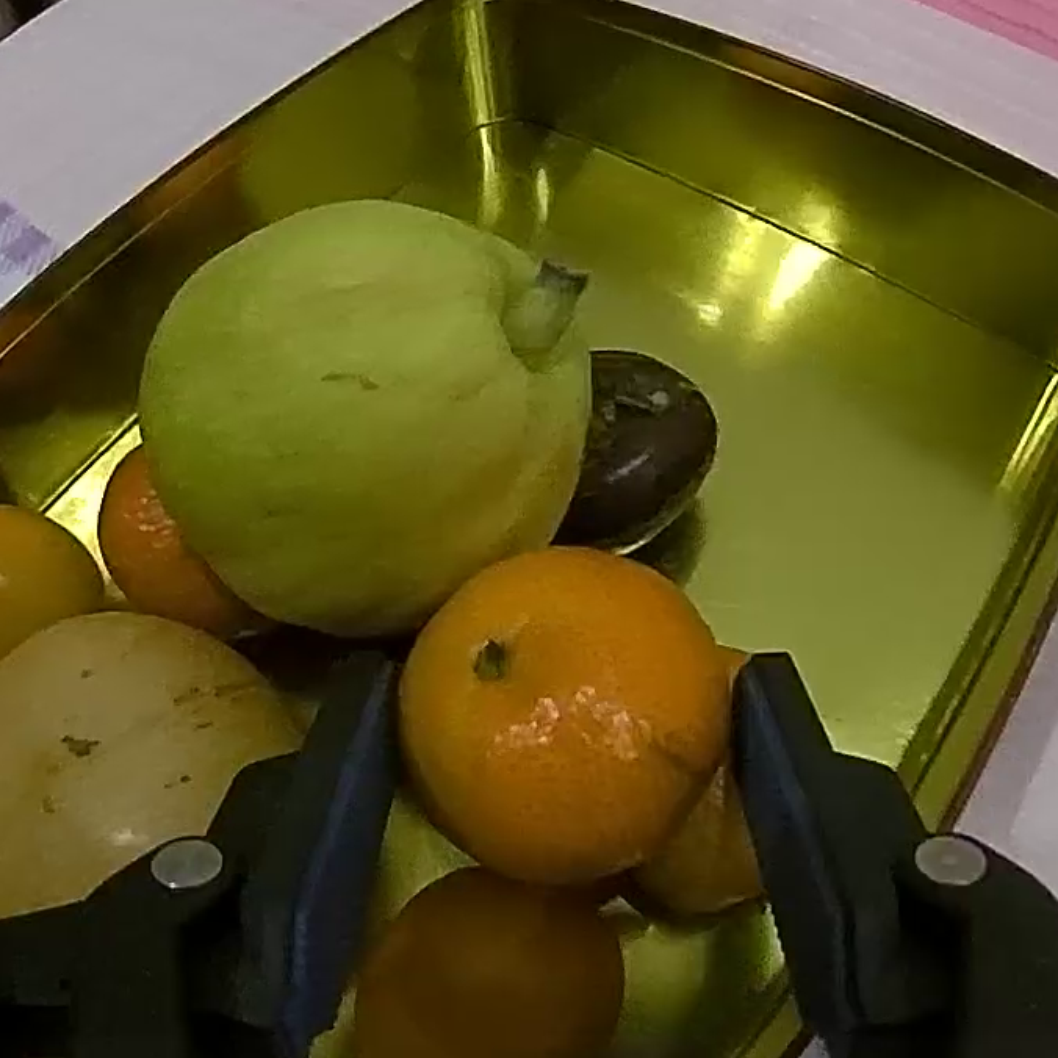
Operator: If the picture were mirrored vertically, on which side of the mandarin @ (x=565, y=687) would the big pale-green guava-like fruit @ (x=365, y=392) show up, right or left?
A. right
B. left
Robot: B.
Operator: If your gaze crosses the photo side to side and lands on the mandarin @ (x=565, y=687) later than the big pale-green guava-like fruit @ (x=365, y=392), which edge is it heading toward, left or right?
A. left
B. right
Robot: B.
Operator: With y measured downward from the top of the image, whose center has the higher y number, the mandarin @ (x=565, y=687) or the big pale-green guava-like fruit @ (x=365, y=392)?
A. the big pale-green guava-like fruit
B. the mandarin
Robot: B.
